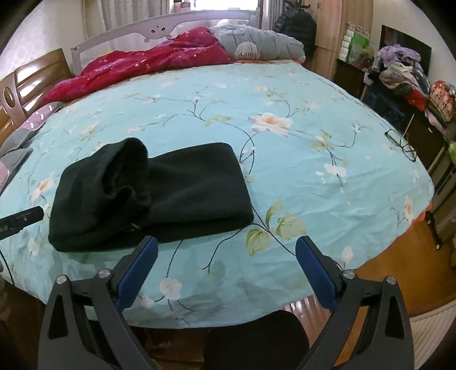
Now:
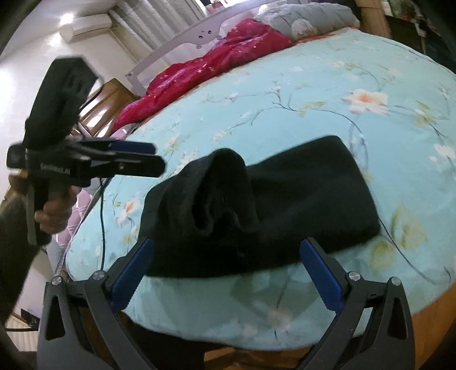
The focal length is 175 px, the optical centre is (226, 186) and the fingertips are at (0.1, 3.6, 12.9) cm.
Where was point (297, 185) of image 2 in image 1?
[186, 177]
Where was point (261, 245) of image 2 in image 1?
[151, 221]
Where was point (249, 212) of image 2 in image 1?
[144, 191]
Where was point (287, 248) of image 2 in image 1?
[172, 224]
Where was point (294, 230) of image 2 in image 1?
[179, 211]
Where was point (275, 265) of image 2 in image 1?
[163, 240]
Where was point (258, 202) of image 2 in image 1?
[152, 186]
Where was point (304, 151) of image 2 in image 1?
[197, 151]
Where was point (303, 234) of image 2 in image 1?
[186, 215]
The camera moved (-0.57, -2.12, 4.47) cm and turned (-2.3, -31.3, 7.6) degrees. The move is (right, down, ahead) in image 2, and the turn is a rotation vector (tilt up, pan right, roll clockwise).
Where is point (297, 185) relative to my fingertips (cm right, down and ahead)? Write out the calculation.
Match in image 1: (186, 177)
Lens distortion: small
Corrected for the turn = (186, 177) rotated by (2.3, 31.3, -7.6) degrees = (283, 168)
Disparity in y = 168 - 185 = -17 px
Pixels from centre = 168 - 186 = -18 px
Depth = (focal length * move down - pixels from centre * move ahead) / disparity = (175 * (-2.12) - (-18) * 4.47) / (-17) = (-371 - (-80.46)) / (-17) = -290.54 / (-17) = 17.1 cm
Right of the camera: about 7.4 cm
Down from the camera: about 0.0 cm
From the fingertips = (right, down, depth) - fingertips = (7.4, 0.0, 17.1) - (0.1, 3.6, 12.9) = (7.3, -3.6, 4.2) cm
Is that point where the fingertips would close? no
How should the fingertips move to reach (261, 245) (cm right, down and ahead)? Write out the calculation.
Match in image 1: (151, 221)
Lens distortion: small
Corrected for the turn = (151, 221) rotated by (2.3, 31.3, -7.6) degrees = (255, 214)
Disparity in y = 214 - 245 = -31 px
Pixels from centre = 214 - 186 = 28 px
Depth = (focal length * move down - pixels from centre * move ahead) / disparity = (175 * (-2.12) - 28 * 4.47) / (-31) = (-371 - 125.16) / (-31) = -496.16 / (-31) = 16.0 cm
Right of the camera: about 3.4 cm
Down from the camera: about 5.8 cm
From the fingertips = (right, down, depth) - fingertips = (3.4, 5.8, 16.0) - (0.1, 3.6, 12.9) = (3.3, 2.2, 3.1) cm
Is that point where the fingertips would close? no
